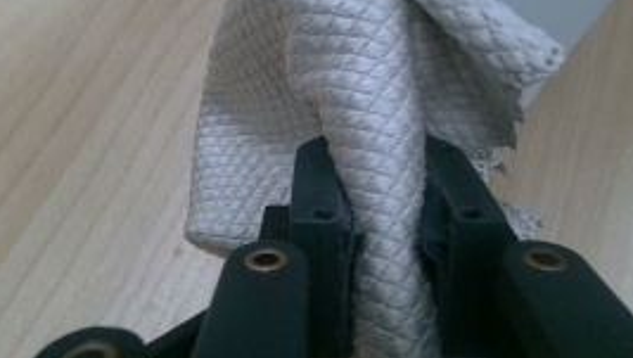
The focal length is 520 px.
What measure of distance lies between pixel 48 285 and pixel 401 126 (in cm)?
12.0

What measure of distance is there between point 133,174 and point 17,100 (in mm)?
49

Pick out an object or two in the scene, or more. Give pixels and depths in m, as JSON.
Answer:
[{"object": "bunched white quilted cloth", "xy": [378, 43], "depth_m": 0.085}]

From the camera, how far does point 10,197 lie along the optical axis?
0.522 ft

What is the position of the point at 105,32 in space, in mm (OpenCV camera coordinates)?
(-75, -53, 182)

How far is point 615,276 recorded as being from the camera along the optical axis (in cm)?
16.1

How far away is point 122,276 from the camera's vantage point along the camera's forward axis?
0.153 metres

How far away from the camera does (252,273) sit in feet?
0.224

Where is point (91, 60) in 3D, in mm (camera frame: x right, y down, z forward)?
(-78, -41, 177)

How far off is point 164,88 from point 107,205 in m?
0.043

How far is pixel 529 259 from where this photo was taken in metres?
0.070

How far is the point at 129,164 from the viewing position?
0.541ft

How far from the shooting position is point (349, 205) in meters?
0.087

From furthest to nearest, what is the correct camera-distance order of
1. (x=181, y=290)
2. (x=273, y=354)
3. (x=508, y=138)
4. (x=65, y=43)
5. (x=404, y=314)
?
(x=65, y=43) > (x=181, y=290) > (x=508, y=138) > (x=404, y=314) > (x=273, y=354)

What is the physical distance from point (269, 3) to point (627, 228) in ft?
0.465

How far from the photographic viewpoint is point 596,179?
17.2cm

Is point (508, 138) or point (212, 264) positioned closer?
point (508, 138)

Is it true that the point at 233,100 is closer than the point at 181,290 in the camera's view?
Yes
